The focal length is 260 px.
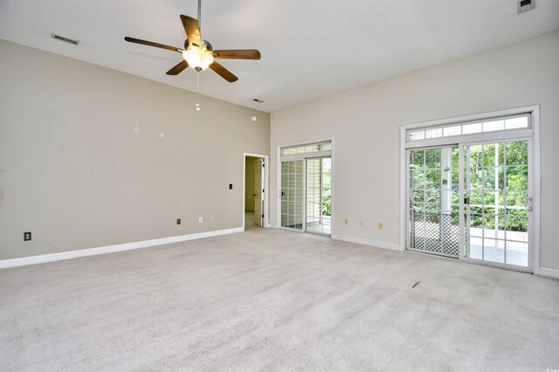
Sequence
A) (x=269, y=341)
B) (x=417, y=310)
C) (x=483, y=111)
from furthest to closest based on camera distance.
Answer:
(x=483, y=111) > (x=417, y=310) > (x=269, y=341)

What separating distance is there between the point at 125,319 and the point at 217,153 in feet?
14.1

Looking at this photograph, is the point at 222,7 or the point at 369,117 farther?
the point at 369,117

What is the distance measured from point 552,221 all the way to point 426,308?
2436 millimetres

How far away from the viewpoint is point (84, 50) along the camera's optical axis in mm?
3920

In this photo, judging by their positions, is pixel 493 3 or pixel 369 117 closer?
pixel 493 3

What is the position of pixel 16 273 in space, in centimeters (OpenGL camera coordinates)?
(-353, -118, -343)

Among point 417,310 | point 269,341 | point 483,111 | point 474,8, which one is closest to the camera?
point 269,341

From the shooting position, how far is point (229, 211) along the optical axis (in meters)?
6.34

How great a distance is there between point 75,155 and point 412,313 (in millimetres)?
5278

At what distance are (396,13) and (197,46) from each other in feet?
7.78

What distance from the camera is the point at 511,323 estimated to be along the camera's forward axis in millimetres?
2287

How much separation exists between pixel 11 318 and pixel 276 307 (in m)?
2.40

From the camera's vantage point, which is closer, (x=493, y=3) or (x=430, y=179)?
(x=493, y=3)

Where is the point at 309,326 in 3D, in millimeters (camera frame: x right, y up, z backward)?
(261, -1214, -2217)

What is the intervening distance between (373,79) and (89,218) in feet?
18.7

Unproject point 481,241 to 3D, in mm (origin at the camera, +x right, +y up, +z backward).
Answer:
(3155, -865, -3992)

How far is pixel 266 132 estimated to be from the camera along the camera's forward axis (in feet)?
23.8

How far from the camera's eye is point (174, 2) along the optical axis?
2848 mm

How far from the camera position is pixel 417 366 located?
5.71ft

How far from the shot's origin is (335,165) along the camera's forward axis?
5.74 m

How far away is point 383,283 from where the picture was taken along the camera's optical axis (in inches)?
125

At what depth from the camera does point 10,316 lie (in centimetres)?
235
